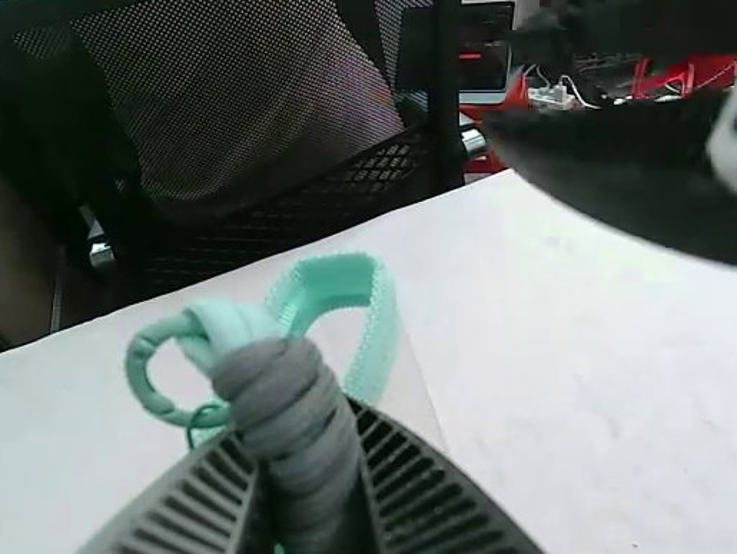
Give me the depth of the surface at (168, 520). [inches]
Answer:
3.7 inches
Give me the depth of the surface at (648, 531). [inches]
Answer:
11.9 inches
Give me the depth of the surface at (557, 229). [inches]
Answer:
17.2 inches
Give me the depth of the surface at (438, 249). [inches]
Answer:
17.2 inches
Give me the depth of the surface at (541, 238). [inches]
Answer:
17.1 inches
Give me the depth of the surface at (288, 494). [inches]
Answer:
4.1 inches
